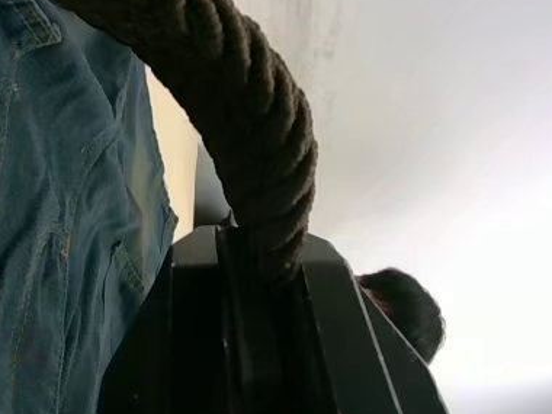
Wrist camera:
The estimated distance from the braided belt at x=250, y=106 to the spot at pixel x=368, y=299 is 28 mm.
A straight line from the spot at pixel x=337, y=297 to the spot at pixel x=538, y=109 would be 966 mm long.
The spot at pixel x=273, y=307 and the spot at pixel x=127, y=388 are 21 mm apart.
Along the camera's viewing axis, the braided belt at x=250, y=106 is 66 mm out.
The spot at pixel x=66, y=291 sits 284 mm from the camera.
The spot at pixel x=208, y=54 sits 64 mm from the camera.
